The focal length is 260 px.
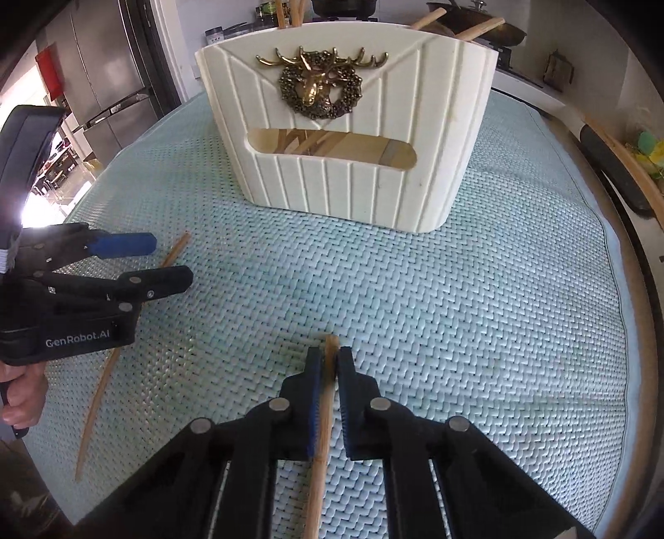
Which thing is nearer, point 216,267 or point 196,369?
point 196,369

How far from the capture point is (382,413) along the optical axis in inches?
2.91

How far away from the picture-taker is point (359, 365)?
0.12 m

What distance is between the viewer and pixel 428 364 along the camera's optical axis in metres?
0.12

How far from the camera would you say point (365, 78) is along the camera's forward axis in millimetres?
79

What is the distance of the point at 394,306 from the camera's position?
0.450 ft

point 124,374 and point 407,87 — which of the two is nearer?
point 407,87

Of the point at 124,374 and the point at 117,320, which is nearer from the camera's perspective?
the point at 117,320

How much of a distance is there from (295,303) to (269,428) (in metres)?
0.08

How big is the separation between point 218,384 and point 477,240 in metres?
0.19

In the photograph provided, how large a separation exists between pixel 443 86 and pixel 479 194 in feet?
0.45

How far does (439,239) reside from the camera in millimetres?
157

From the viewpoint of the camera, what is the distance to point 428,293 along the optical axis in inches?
5.48

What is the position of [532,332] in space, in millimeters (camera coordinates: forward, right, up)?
(121, 129, -29)

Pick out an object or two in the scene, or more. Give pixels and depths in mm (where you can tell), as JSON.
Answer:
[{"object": "steel fridge", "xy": [103, 62]}, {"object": "holder", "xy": [353, 186], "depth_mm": 138}, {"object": "wooden board", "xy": [638, 168]}]

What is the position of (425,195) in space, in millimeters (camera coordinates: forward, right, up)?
(128, 54, 51)

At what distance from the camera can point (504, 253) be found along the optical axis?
149 mm

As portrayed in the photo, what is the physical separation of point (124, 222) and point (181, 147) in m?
0.13
